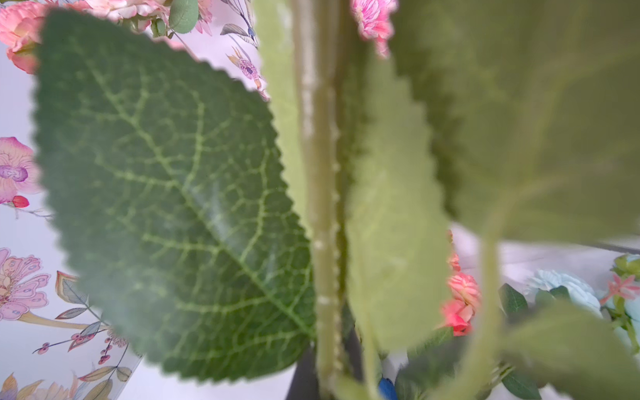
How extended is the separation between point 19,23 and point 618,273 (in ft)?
2.373

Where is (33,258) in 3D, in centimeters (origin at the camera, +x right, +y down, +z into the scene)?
(-53.7, 10.1, 50.2)

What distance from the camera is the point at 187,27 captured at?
294 mm

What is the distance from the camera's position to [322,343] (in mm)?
72

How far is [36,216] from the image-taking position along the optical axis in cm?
49.5

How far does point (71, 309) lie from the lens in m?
0.562

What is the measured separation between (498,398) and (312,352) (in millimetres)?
388

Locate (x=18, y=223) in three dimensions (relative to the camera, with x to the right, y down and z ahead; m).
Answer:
(-0.541, 0.040, 0.478)

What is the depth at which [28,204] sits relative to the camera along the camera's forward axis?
48.4cm

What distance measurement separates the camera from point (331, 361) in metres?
0.073

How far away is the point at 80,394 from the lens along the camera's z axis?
0.599m

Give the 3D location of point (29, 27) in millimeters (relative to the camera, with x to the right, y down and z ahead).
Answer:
(-307, -170, 272)

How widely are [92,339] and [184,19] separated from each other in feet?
2.199

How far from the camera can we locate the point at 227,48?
1.383ft

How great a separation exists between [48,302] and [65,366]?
0.468 ft

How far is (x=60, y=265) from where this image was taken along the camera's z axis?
535 mm
